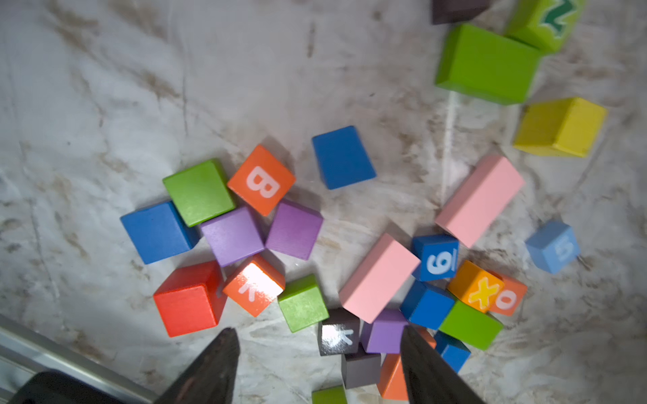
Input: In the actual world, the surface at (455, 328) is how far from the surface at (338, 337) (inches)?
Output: 3.9
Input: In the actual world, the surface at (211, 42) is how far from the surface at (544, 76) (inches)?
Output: 8.8
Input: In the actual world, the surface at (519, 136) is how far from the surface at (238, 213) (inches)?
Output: 8.0
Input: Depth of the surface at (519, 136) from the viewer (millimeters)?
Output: 165
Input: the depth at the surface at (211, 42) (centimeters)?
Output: 12.5
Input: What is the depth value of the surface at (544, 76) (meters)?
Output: 0.162
